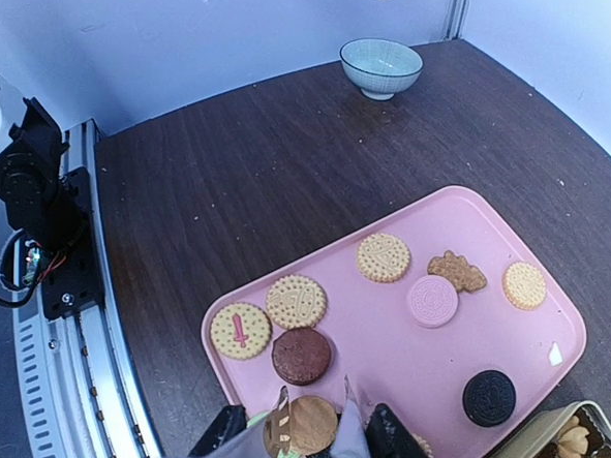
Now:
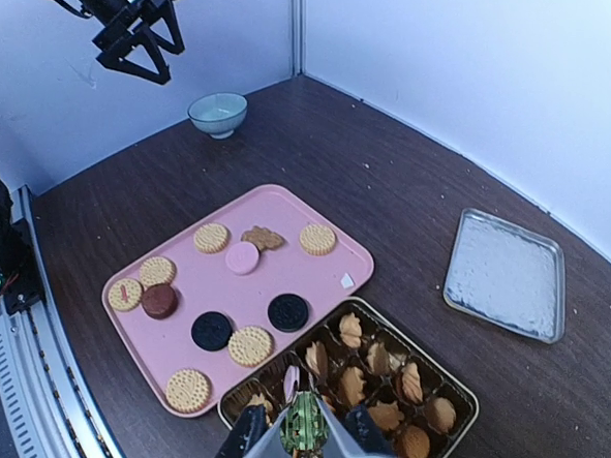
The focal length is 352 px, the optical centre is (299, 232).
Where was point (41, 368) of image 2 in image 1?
[92, 416]
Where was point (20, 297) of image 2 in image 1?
[65, 298]
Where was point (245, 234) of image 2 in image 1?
[435, 261]
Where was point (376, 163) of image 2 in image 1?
[571, 182]
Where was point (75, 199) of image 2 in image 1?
[162, 149]
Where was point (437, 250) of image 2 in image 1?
out of view
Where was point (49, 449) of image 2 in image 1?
out of view
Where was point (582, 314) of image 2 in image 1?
out of view
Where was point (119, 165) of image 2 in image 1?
[230, 111]
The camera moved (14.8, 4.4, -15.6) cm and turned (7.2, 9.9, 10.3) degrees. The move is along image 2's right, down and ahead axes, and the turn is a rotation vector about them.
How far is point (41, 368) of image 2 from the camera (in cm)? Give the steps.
In image 1: (92, 416)
Lens distortion: too large to triangulate
Depth by eye: about 33.3 cm
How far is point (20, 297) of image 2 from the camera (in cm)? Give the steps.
In image 1: (65, 298)
Lens distortion: too large to triangulate
Depth by eye: about 38.1 cm
